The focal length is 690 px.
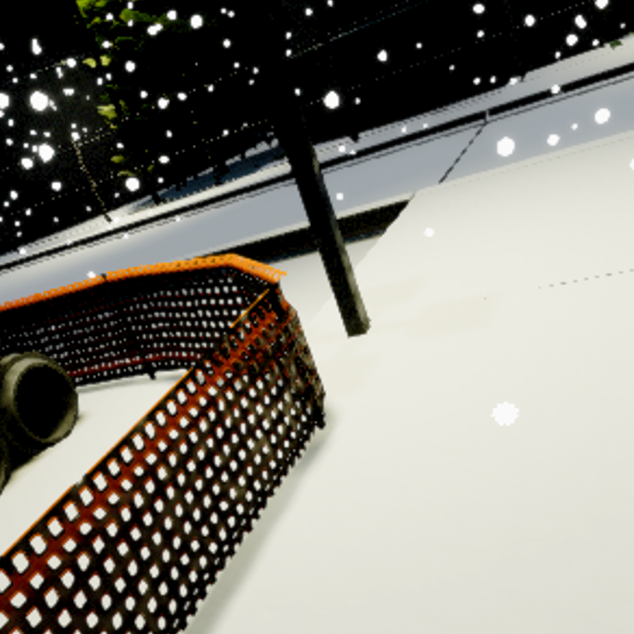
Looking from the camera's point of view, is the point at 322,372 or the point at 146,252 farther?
the point at 146,252

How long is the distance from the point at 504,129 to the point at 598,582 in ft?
47.3

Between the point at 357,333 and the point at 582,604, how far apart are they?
3.90 meters

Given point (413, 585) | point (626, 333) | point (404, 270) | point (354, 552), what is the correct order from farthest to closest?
point (404, 270)
point (626, 333)
point (354, 552)
point (413, 585)

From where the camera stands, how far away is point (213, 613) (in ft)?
11.0

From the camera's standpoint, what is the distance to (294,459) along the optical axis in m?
4.56

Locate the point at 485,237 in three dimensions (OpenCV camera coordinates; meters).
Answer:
(1.85, -0.82, 7.97)

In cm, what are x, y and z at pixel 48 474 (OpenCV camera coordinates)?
(-249, 147, 621)

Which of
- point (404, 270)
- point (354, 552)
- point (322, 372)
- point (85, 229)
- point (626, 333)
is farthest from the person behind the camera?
point (85, 229)

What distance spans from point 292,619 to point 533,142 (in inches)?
474

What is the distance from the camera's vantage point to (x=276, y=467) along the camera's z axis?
425 centimetres

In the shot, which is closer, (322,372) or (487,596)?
(487,596)

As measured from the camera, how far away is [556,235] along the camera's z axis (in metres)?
7.21

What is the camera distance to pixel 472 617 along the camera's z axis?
282cm

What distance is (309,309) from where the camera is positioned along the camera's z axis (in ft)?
29.6

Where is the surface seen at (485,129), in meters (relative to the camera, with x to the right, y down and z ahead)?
(3.83, -4.16, 16.94)

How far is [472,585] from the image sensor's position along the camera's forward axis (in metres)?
3.00

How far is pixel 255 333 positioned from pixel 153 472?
1378 mm

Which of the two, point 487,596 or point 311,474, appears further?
point 311,474

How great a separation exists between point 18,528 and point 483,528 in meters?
3.87

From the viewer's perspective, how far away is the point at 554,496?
3.41 m

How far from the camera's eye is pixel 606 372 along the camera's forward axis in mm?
4363

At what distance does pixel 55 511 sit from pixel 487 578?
191cm
